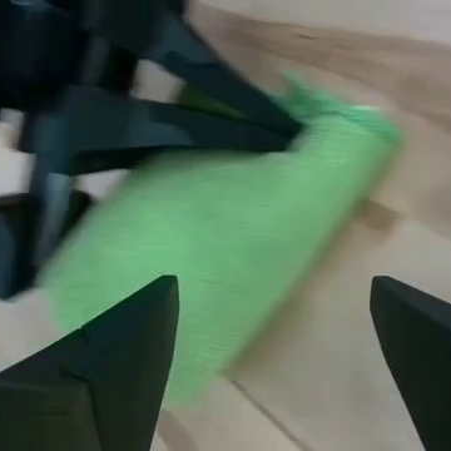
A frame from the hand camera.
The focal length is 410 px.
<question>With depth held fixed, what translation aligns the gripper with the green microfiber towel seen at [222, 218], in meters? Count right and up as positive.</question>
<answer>-0.018, 0.012</answer>
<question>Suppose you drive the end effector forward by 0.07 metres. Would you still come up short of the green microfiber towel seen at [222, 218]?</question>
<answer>no</answer>
